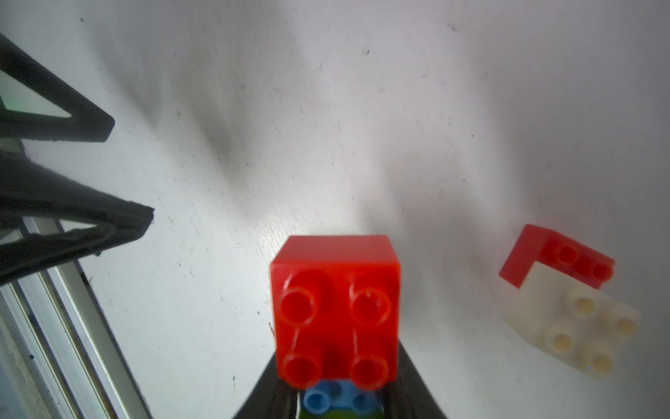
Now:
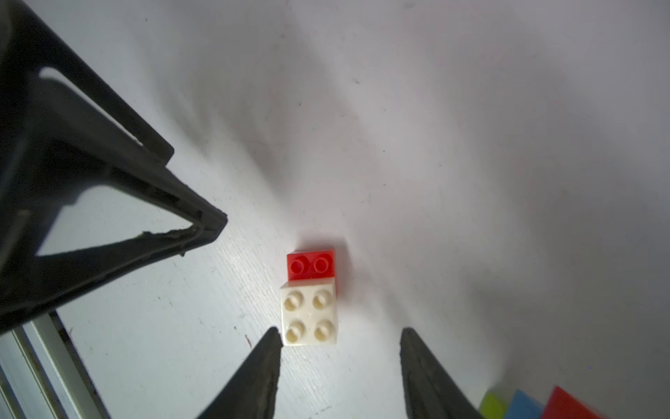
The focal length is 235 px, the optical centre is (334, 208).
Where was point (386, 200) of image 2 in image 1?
[463, 202]
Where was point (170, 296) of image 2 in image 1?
[191, 265]
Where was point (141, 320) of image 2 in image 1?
[160, 283]
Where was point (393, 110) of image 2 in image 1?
[501, 77]
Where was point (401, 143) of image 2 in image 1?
[501, 127]
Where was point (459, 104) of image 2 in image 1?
[603, 81]
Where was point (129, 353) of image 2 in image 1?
[148, 314]
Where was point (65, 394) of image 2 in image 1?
[87, 338]
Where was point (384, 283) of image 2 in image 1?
[439, 301]
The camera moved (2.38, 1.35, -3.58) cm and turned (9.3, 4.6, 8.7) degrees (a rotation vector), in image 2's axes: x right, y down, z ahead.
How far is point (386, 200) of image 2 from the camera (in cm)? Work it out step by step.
In image 1: (463, 202)
Lens distortion: small
With the camera's turn undone = (463, 202) rotated by (-9.3, -4.6, -8.7) degrees = (440, 222)
Parallax in x = 440 - 386 = 54 px
Pixels from centre = 440 - 334 = 106 px
Depth = (focal length * move right - pixels from centre * move ahead) / parallax = (235 * 2.38 - 106 * (-3.58)) / 54 = (559.3 - (-379.48)) / 54 = 938.78 / 54 = 17.4 cm
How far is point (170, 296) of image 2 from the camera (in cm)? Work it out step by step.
In image 1: (191, 265)
Lens distortion: small
With the camera's turn undone = (191, 265) rotated by (-9.3, -4.6, -8.7) degrees = (168, 338)
Parallax in y = 338 - 296 = 42 px
Pixels from centre = 338 - 208 = 130 px
Depth = (focal length * move down - pixels from centre * move ahead) / parallax = (235 * 1.35 - 130 * (-3.58)) / 42 = (317.25 - (-465.4)) / 42 = 782.65 / 42 = 18.6 cm
